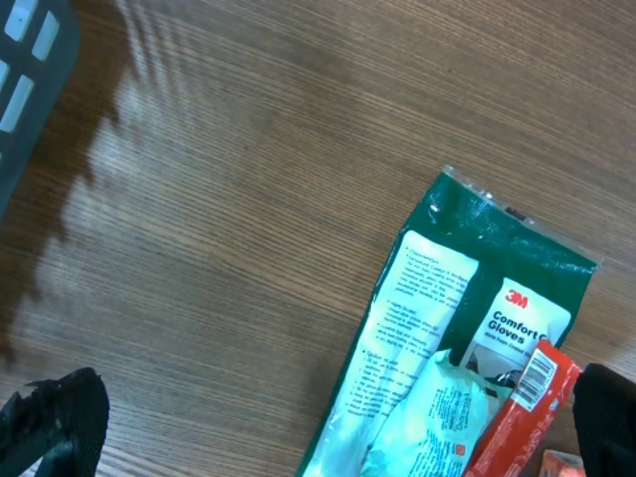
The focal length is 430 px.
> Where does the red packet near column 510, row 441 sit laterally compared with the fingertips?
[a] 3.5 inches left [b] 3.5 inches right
[b]
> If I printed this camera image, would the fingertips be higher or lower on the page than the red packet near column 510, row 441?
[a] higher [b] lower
[a]
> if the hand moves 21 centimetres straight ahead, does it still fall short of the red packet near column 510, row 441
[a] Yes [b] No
[b]
